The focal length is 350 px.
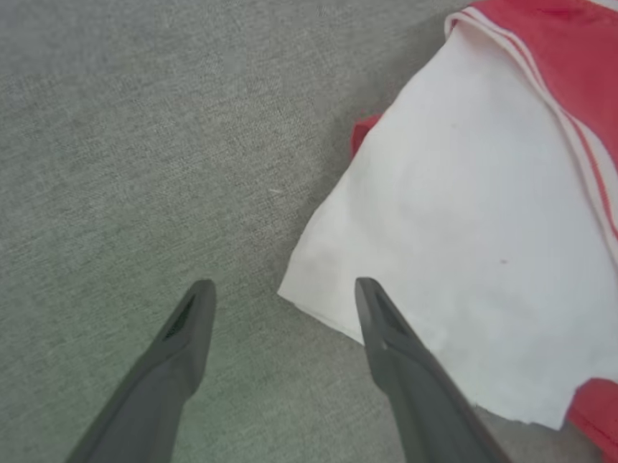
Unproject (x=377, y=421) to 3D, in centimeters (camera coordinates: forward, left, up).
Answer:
(15.1, -2.9, -8.1)

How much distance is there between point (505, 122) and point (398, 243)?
0.074 metres

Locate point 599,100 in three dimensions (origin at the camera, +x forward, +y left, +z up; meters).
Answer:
(0.163, -0.133, 0.060)

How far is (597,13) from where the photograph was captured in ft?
0.567

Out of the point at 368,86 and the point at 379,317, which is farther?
the point at 368,86

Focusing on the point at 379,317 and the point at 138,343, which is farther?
the point at 138,343

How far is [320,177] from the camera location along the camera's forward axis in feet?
0.514

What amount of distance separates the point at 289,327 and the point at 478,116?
123 mm

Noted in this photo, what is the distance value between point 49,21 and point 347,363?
0.658 ft

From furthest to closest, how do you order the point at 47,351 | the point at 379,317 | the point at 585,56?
1. the point at 585,56
2. the point at 47,351
3. the point at 379,317

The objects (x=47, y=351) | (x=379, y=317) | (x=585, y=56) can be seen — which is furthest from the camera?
(x=585, y=56)

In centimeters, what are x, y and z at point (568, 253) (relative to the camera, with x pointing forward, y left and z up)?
(15.6, -11.2, -1.0)

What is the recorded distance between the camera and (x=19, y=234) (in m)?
0.133

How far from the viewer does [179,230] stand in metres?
0.143

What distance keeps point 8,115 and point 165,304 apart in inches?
4.08

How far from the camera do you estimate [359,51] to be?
16.9 cm

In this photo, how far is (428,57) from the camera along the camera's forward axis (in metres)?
0.175

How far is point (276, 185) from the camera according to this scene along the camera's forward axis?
0.153 meters

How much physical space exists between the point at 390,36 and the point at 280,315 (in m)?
0.143

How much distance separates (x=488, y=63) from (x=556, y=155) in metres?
0.051

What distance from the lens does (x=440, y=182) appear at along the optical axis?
15.2cm

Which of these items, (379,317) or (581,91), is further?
(581,91)

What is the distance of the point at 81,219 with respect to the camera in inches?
5.40
